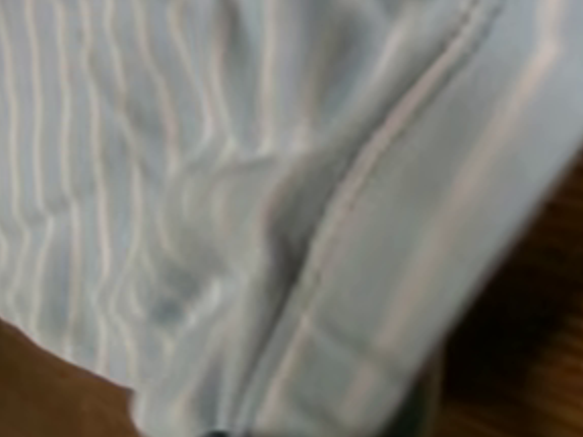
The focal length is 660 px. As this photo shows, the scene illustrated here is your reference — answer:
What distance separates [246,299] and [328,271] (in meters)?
0.021

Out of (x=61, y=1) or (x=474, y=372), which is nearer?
(x=474, y=372)

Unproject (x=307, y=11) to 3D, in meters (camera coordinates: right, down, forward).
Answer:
(0.002, -0.030, 0.095)

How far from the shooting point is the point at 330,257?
99 mm

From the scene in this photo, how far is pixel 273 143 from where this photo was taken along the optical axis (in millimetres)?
105

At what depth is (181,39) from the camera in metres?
0.111

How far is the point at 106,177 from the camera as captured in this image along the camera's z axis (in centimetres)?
13.2

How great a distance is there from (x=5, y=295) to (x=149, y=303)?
0.053 m

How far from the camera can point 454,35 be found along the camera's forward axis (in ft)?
0.273

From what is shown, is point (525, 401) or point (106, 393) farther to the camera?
point (106, 393)

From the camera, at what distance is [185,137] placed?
11.6 centimetres

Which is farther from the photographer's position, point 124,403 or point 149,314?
point 124,403

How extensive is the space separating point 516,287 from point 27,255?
11.4 cm

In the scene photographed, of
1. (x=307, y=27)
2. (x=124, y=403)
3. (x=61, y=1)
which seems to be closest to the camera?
(x=307, y=27)

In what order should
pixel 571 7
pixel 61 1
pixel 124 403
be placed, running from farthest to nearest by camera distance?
pixel 124 403 > pixel 61 1 > pixel 571 7

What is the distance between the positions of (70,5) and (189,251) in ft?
0.169

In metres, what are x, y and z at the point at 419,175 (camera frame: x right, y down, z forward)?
(0.018, -0.006, 0.089)

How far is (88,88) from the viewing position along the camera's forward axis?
12.9cm

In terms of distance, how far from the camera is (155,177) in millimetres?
124

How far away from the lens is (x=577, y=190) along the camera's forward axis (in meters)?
0.083

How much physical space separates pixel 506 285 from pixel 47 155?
3.89 inches

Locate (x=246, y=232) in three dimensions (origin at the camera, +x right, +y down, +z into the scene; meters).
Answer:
(-0.007, 0.002, 0.111)

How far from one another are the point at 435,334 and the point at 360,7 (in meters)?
0.047
